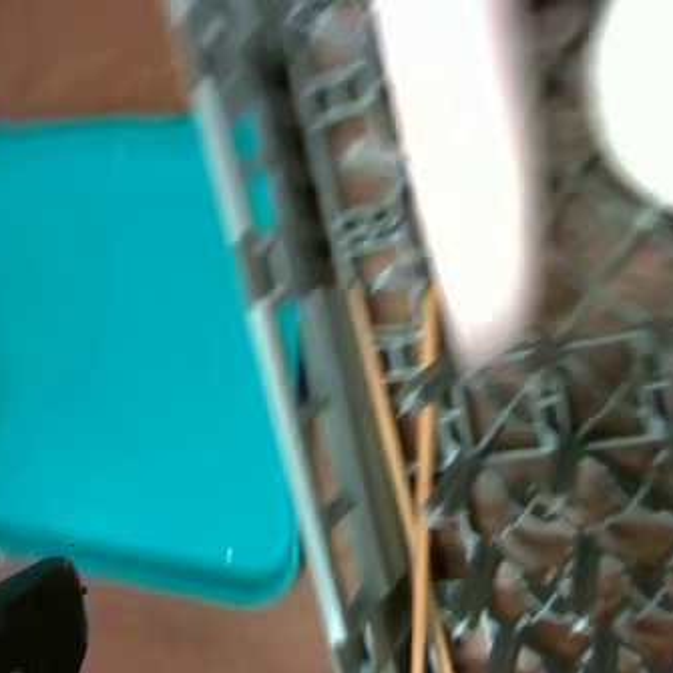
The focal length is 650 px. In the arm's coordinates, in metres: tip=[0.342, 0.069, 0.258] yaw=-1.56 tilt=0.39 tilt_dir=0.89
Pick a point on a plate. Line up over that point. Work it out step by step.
Plate: pixel (457, 161)
Where the gripper would land: (541, 342)
Gap right in the picture ≈ -0.006 m
Gap up in the picture ≈ 0.069 m
Picture right, in the arm's axes = (cos(yaw), sin(yaw)) = (cos(-1.56), sin(-1.56)) = (0.011, -1.000)
Picture up, in the arm's axes = (-sin(yaw), cos(yaw)) = (1.000, 0.011)
Move = gap right × picture right + gap up × picture up = -0.006 × (0.011, -1.000) + 0.069 × (1.000, 0.011) = (0.069, 0.007) m
New position = tip + move = (0.342, 0.069) + (0.069, 0.007) = (0.411, 0.076) m
Distance to move = √(0.069² + 0.007²) = 0.069 m
Lined up before moving (within 0.02 m)? 0.069 ≥ 0.02, so no
